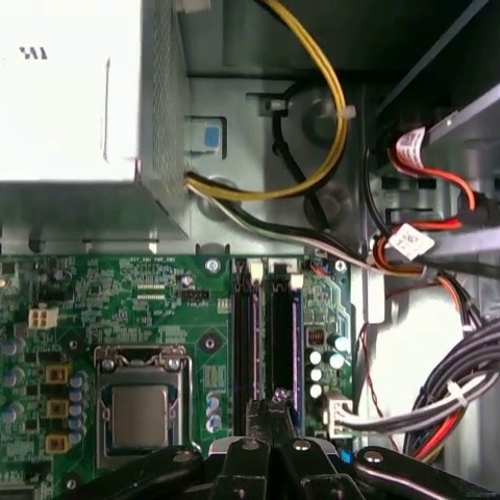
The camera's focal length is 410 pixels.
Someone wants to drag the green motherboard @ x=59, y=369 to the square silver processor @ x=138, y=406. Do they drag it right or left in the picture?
right

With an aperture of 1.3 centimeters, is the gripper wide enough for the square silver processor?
no

